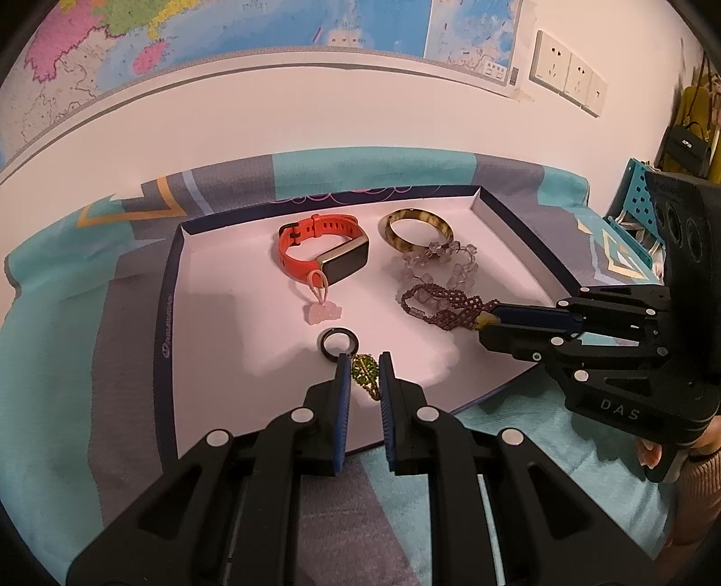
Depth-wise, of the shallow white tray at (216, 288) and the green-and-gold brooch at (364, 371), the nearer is the green-and-gold brooch.
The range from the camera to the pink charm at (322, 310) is 0.172 m.
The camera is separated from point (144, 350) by 0.137 m.
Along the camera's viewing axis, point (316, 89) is 0.213 m out.
